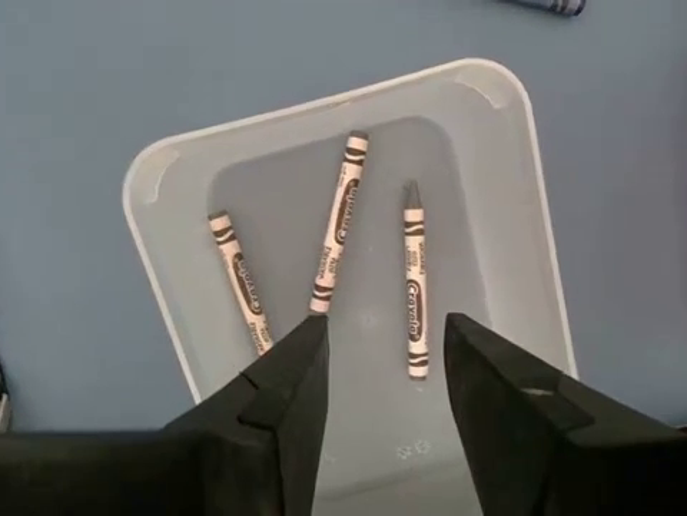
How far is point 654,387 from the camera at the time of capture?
232mm

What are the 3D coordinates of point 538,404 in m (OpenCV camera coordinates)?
(0.028, 0.021, 0.066)

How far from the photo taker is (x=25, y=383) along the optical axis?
0.22 m

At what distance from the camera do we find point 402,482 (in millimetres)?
235

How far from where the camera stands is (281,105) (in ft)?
0.66

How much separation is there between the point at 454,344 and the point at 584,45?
0.552ft

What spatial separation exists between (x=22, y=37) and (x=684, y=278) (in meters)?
0.32

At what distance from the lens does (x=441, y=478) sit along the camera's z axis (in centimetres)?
23.6

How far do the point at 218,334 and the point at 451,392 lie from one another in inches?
5.54

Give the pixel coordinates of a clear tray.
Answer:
(163, 258)

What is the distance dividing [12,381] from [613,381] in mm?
293

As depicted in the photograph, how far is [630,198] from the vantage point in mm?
213

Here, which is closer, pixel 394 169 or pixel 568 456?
pixel 568 456

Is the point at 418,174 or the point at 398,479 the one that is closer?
the point at 418,174

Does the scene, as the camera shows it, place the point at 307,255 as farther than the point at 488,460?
Yes

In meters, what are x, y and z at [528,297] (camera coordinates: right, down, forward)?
(0.088, 0.019, 0.220)

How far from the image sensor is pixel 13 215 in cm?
20.5

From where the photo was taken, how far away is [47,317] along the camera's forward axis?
0.704 feet
